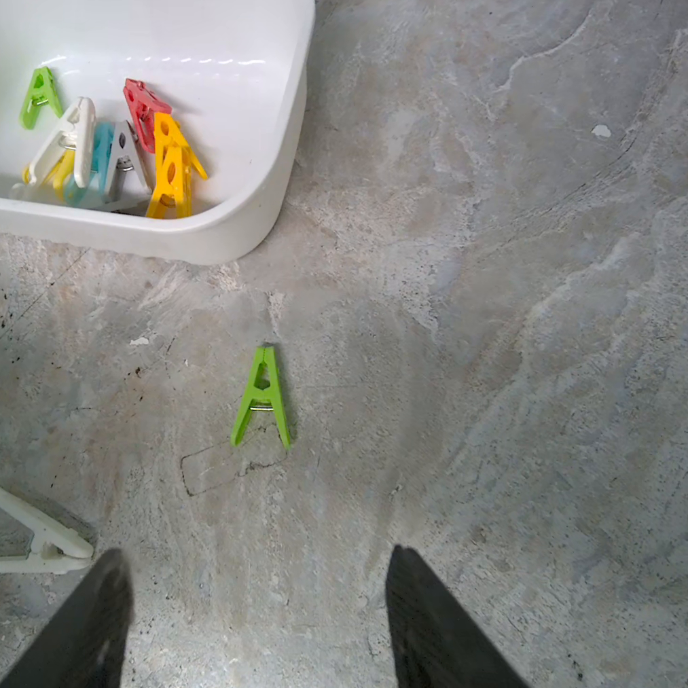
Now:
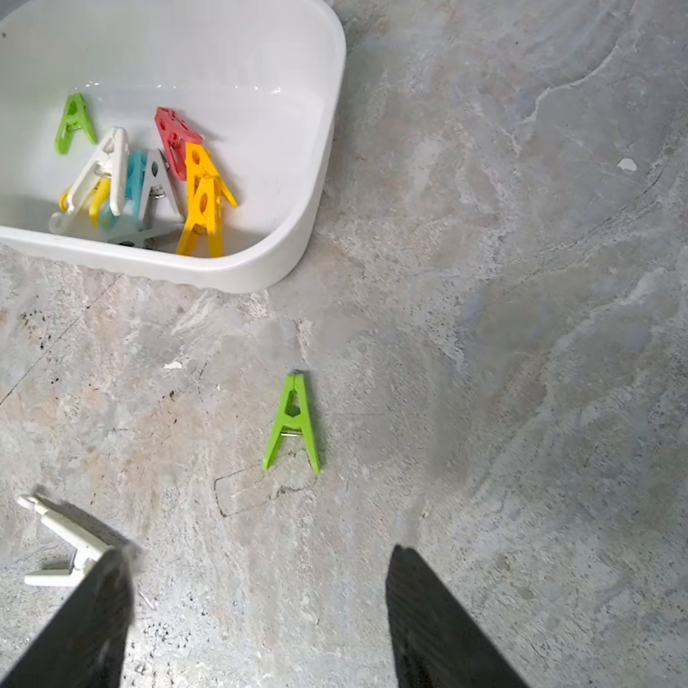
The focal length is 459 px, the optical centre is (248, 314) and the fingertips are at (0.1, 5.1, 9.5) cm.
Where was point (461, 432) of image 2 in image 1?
[435, 402]
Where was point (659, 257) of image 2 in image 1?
[634, 221]
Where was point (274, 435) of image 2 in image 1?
[243, 410]
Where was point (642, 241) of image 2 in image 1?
[616, 206]
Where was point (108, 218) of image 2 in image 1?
[73, 191]
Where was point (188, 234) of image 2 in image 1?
[155, 205]
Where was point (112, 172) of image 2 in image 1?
[77, 143]
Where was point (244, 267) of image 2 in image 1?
[212, 228]
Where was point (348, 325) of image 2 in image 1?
[320, 296]
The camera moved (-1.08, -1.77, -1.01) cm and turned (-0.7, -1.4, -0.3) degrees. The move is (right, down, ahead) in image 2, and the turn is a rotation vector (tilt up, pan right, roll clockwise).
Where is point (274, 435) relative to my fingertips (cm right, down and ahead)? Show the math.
Same point in image 1: (243, 410)
Lens distortion: small
With the camera's turn undone = (243, 410) rotated by (0.7, 1.4, 0.3) degrees = (254, 404)
Shift in y = 404 - 435 = -31 px
Pixels from centre = 404 - 314 = 90 px
Depth = (focal length * move down - pixels from centre * move ahead) / shift = (459 * (-1.77) - 90 * (-1.01)) / (-31) = (-812.43 - (-90.9)) / (-31) = -721.53 / (-31) = 23.3 cm
Right of the camera ≈ 1.3 cm
Down from the camera ≈ 5.7 cm
From the fingertips = (right, down, depth) - fingertips = (1.3, 5.7, 23.3) - (0.1, 5.1, 9.5) = (1.2, 0.6, 13.8) cm
Would closing now pinch that exact spot? no
